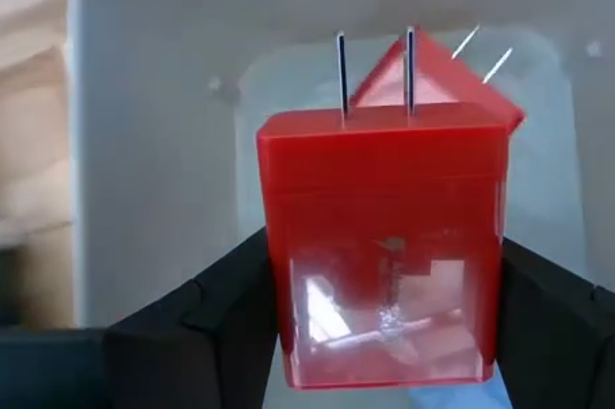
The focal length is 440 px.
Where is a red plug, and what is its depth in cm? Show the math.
Position in the image: (382, 176)
Opposite edges: (270, 249), (500, 241)
Size in pixels = √((500 − 270)² + (249 − 241)²) = 230 px
Actual size ≈ 4.2 cm
Distance = focal length × actual size ÷ size in pixels = 440 × 4.2 ÷ 230 = 8.0 cm
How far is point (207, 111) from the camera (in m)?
0.148
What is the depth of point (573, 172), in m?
0.156
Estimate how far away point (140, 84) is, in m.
0.112
